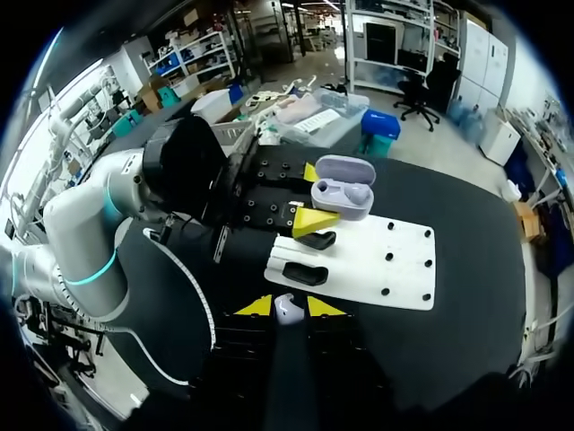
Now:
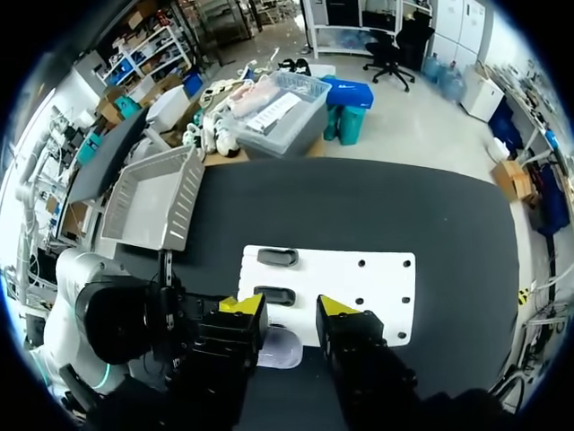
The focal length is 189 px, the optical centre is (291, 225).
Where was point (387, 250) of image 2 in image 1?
[411, 221]
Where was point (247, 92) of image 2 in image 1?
[292, 103]
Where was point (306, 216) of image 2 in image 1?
hidden
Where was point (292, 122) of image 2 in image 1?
[332, 131]
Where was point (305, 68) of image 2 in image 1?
[344, 94]
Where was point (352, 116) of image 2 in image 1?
[380, 144]
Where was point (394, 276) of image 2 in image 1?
[417, 241]
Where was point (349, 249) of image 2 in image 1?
[380, 215]
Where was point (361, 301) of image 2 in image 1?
[391, 256]
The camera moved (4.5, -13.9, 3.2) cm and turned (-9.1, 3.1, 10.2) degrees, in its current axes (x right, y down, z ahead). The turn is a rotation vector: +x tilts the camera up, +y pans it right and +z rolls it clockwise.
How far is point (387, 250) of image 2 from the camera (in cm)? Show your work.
In image 1: (411, 221)
Lens distortion: too large to triangulate
Depth ≈ 29.1 cm
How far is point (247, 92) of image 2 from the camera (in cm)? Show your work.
In image 1: (292, 103)
Lens distortion: too large to triangulate
Depth ≈ 73.0 cm
